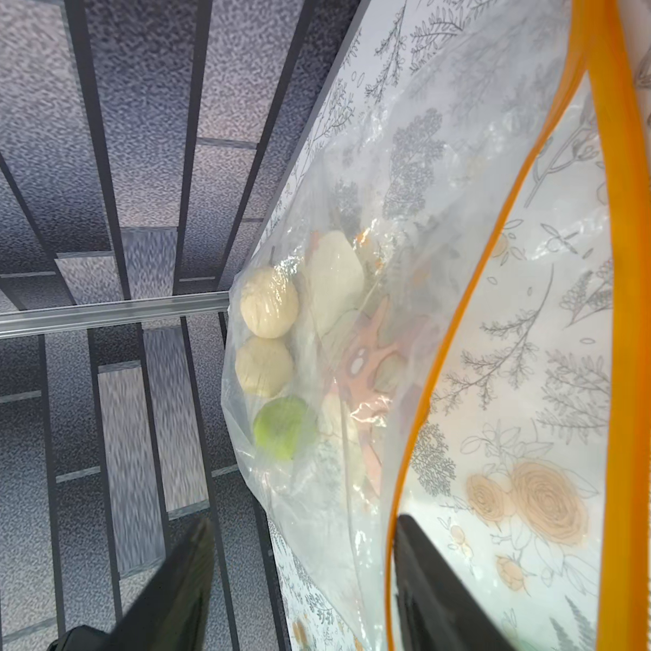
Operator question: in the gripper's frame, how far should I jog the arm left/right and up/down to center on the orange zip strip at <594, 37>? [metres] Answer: 0.120 right / 0.121 up
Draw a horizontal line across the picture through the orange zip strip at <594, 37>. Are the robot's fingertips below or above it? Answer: below
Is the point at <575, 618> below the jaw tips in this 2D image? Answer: yes
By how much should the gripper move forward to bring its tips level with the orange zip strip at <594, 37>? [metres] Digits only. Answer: 0.121
